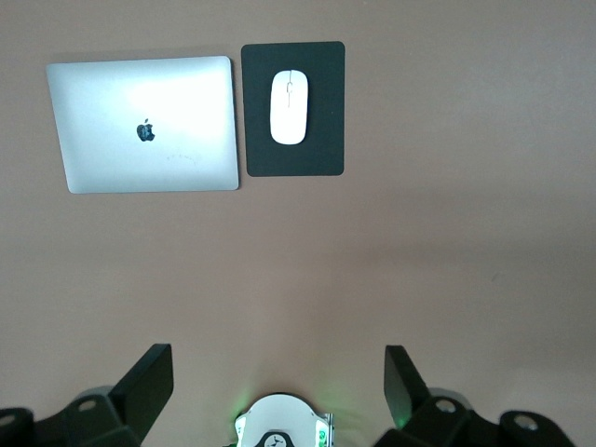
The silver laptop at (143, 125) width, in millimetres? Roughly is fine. 210 millimetres
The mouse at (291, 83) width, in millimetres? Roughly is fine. 57 millimetres
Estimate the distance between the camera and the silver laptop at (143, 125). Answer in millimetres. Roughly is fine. 596 millimetres
